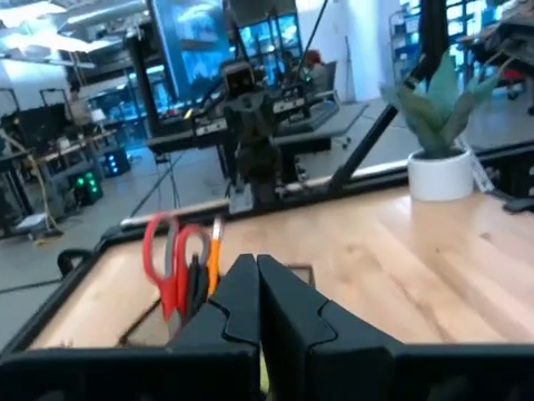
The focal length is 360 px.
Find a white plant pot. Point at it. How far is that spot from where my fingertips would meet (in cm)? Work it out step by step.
Where the fingertips would meet: at (253, 267), depth ≈ 11.0 cm
White plant pot: at (441, 177), depth ≈ 59.7 cm
Ahead = object depth - fingertip depth = 59.7 - 11.0 = 48.7 cm
Right of the fingertips ≈ 35.9 cm
Down from the fingertips ≈ -6.4 cm
Distance = √(ahead² + right² + down²) = √(48.7² + 35.9² + (-6.4)²) = 60.8 cm
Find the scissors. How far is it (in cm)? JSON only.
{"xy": [170, 282], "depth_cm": 32.3}
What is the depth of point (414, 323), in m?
0.364
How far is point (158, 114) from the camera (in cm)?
137.3
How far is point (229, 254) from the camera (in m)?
0.613
